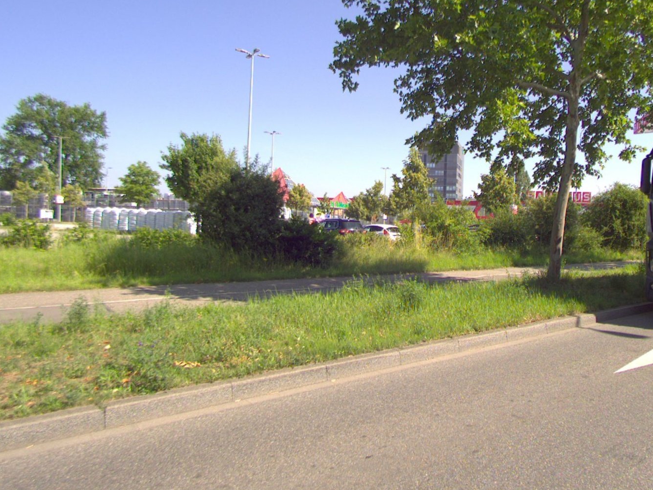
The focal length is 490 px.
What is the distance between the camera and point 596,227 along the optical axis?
27.7 meters

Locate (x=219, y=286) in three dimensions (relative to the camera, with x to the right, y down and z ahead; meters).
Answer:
(-2.45, 0.93, 11.65)

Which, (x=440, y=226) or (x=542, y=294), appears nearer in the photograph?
(x=542, y=294)

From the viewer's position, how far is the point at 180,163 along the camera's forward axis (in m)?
34.4

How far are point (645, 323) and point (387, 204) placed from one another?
4919 cm

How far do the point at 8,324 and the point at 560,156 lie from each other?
40.8 ft

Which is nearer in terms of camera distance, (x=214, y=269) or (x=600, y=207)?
(x=214, y=269)

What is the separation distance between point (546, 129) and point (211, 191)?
988cm

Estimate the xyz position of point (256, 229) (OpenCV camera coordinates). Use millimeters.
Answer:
(-2061, -461, 14946)

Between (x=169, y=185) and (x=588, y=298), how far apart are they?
3076 centimetres

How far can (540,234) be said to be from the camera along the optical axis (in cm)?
2116

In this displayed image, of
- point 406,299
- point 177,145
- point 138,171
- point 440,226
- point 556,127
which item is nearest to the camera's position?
point 406,299

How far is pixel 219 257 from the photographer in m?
14.2

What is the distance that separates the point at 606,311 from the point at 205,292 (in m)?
7.88

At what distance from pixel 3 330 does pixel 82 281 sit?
4.88 m

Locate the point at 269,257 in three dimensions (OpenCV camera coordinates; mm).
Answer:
(-1693, 356, 14920)

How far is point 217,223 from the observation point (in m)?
15.0

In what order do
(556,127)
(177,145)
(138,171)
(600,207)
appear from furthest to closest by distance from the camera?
1. (138,171)
2. (177,145)
3. (600,207)
4. (556,127)

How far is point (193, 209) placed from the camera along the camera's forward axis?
15823 mm

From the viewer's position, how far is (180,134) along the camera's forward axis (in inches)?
1385

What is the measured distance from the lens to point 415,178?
27.9 meters

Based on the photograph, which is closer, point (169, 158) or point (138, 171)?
point (169, 158)

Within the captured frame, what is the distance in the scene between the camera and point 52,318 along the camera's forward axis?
26.6 feet
